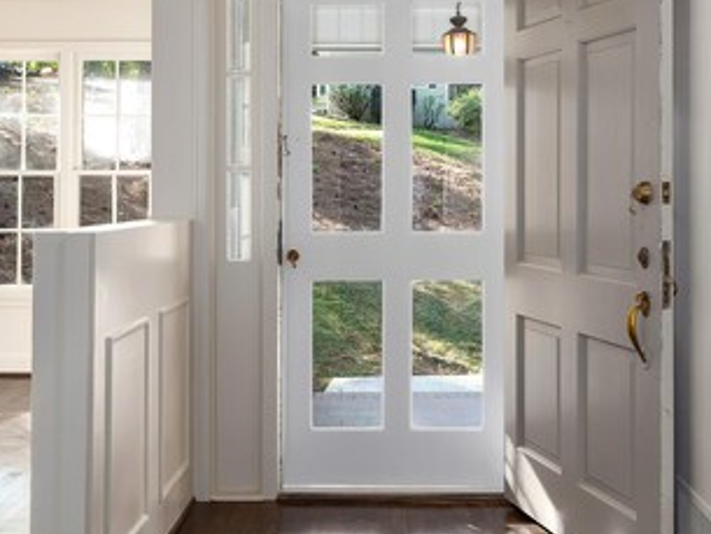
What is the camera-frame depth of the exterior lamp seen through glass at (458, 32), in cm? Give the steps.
Edge pixels: (460, 2), (460, 56)
Physical span across the line of sight ≈ 22.3 cm
Span in the image = 56 - 2 = 54 px
Focal length ≈ 900 px
Depth = focal length * physical span / span in the image = 900 * 22.3 / 54 = 371.7 cm
